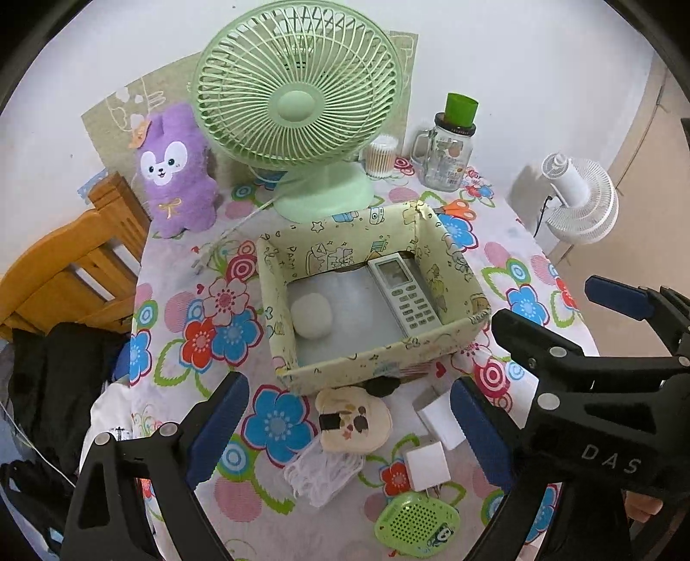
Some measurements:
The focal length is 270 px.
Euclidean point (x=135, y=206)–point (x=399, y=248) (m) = 0.490
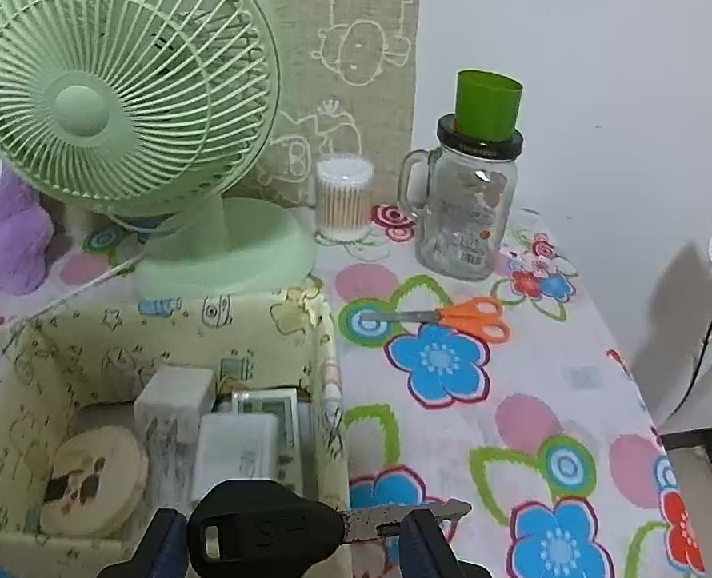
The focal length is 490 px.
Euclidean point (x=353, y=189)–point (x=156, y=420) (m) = 0.280
